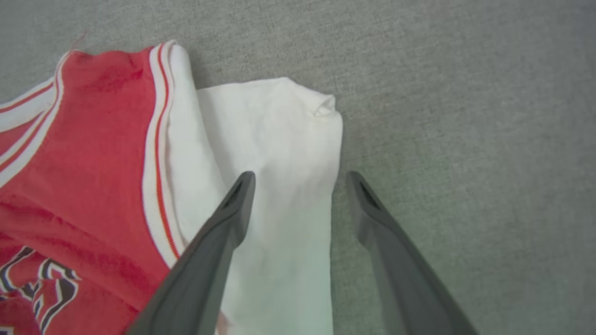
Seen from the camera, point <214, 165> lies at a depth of 0.11m.
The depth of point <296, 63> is 0.12m.
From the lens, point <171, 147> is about 0.12m away.
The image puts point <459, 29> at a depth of 0.11m.
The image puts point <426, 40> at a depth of 0.12m.
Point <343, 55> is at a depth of 0.12m.
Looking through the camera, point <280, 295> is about 0.11m away.
